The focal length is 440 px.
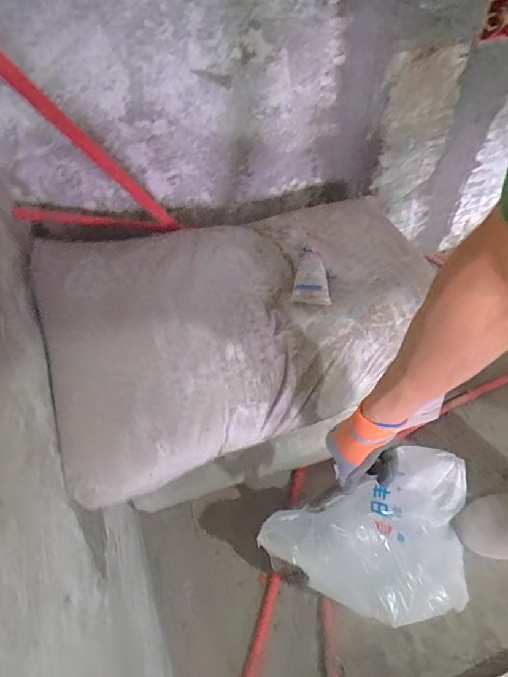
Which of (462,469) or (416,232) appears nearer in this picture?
(462,469)

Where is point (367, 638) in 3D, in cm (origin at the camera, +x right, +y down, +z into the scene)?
(18.7, 49.5, 72.8)

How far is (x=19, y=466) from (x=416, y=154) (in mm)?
944

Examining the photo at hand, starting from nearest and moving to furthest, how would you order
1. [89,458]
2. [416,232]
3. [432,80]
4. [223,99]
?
[89,458]
[223,99]
[432,80]
[416,232]

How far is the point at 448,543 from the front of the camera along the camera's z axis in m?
0.785

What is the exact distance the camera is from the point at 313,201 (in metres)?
0.956

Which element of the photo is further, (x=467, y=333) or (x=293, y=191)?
(x=293, y=191)

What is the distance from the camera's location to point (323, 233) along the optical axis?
0.775m

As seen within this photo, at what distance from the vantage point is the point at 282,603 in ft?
2.482

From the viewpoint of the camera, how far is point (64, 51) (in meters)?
0.575

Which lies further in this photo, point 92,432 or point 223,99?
point 223,99

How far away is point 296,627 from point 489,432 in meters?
0.540

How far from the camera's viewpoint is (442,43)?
780mm

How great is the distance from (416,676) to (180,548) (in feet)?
1.417

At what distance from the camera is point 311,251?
2.463 ft

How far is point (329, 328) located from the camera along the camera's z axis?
2.083 ft

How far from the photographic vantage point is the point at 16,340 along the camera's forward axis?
51.6cm

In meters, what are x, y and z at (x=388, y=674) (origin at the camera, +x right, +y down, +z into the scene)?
(0.211, 0.530, 0.695)

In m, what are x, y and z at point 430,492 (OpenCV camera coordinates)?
(0.328, 0.286, 0.821)

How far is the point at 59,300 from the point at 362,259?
0.467 m

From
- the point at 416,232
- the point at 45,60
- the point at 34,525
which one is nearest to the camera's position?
the point at 34,525

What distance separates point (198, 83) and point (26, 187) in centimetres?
31.4

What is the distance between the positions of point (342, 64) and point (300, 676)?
39.36 inches
